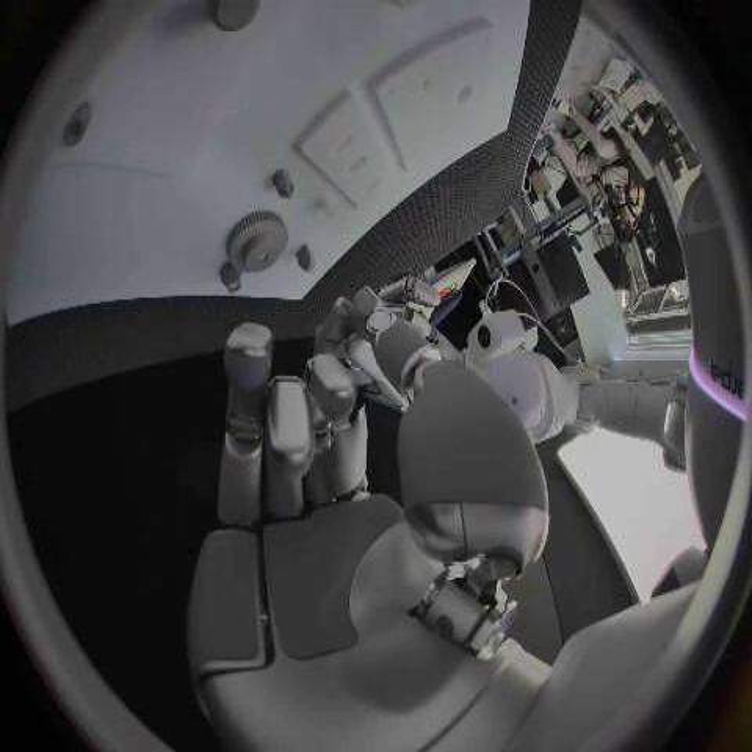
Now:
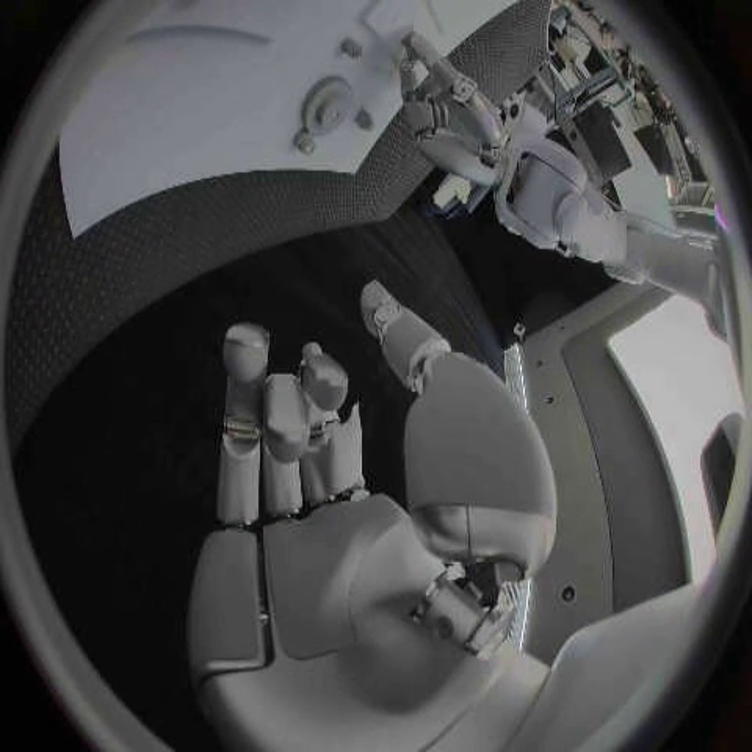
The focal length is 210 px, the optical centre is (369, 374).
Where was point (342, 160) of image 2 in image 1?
[282, 291]
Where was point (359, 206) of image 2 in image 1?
[307, 327]
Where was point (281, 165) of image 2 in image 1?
[207, 294]
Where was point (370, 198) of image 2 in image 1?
[319, 321]
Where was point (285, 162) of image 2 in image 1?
[212, 292]
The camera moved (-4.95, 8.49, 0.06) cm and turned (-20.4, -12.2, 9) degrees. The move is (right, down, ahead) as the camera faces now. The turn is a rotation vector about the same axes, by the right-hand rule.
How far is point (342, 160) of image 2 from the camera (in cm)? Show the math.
In image 1: (282, 291)
Lens distortion: too large to triangulate
Depth: about 25.8 cm
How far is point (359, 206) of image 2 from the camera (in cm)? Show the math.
In image 1: (307, 327)
Lens distortion: too large to triangulate
Depth: about 44.3 cm
